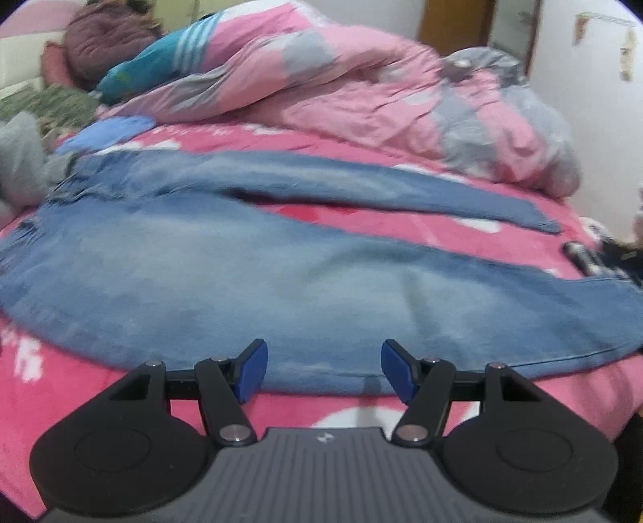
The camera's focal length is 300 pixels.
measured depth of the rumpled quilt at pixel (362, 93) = 644 mm.
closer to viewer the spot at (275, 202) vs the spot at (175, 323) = The spot at (175, 323).
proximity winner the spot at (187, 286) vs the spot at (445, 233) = The spot at (187, 286).
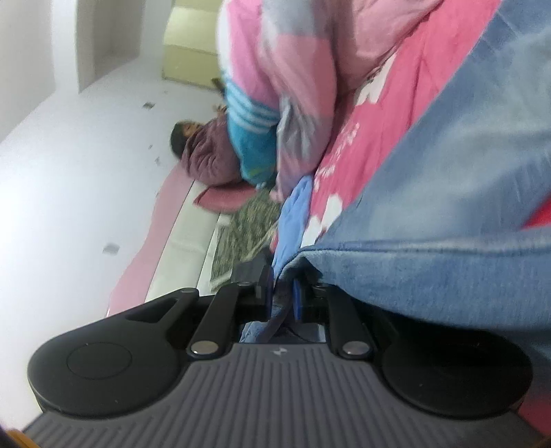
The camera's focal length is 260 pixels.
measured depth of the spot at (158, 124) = 1606 mm.
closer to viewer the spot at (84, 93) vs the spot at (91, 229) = The spot at (91, 229).
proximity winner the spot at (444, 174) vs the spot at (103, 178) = The spot at (444, 174).
